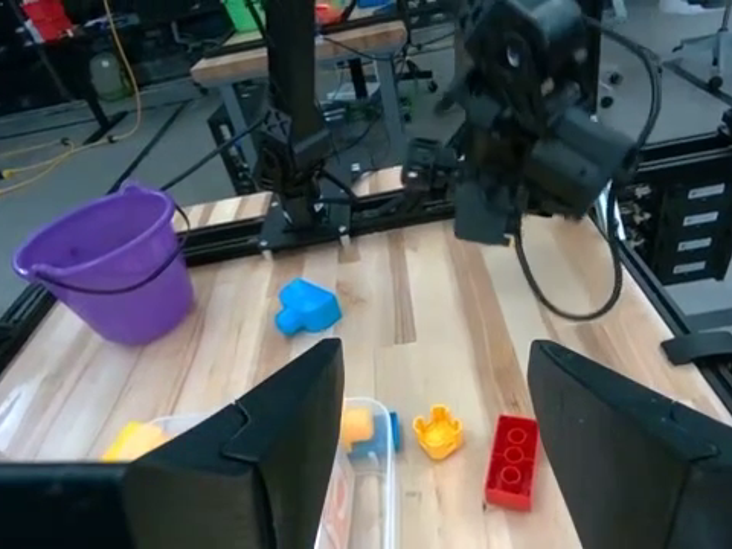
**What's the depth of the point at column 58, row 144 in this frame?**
Around 166.4 inches.

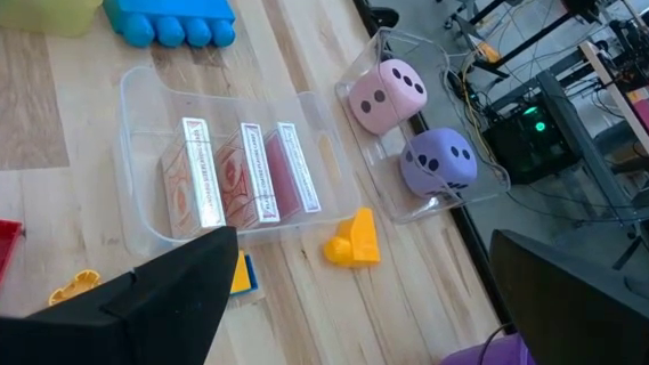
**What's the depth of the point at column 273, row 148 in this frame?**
Around 13.6 inches.

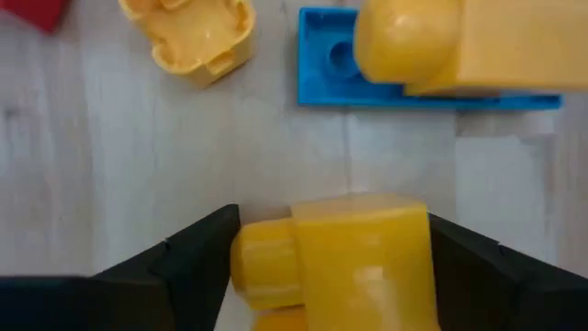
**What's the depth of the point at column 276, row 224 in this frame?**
Around 3.6 inches.

